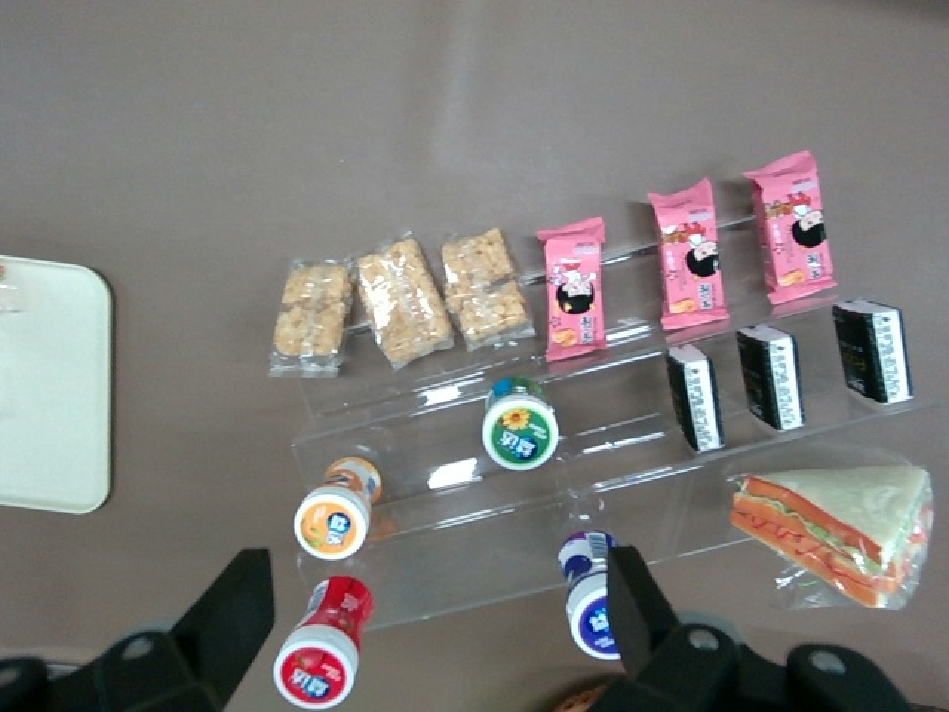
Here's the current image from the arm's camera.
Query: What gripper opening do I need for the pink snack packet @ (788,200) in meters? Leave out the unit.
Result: 0.053
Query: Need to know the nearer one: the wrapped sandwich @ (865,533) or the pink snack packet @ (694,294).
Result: wrapped sandwich
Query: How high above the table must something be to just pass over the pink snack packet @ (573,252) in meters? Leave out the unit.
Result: 0.066
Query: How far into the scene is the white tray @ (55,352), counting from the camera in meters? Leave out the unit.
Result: 0.583
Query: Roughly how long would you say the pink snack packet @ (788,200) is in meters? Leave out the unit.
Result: 0.120
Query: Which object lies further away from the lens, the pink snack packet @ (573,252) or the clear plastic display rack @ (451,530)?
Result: clear plastic display rack
